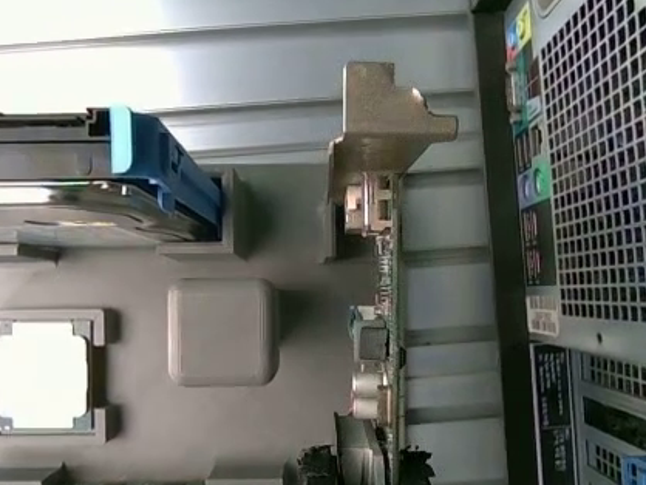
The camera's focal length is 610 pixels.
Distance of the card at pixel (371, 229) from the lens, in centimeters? Roughly 15 cm
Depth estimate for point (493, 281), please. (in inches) Roughly 11 in
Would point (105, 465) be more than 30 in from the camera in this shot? No
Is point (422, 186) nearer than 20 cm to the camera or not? No
